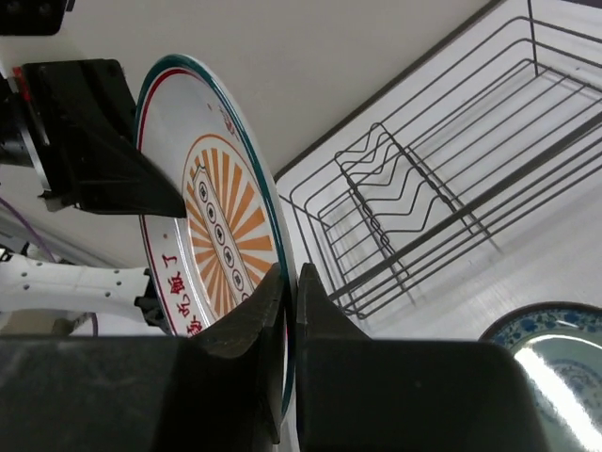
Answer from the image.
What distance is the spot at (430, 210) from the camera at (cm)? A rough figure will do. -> 48 centimetres
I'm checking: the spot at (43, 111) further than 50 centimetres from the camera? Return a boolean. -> false
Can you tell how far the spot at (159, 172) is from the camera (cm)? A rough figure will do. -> 25 centimetres
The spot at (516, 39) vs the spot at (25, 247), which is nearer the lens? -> the spot at (516, 39)
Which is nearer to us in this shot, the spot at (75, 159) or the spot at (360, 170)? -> the spot at (75, 159)
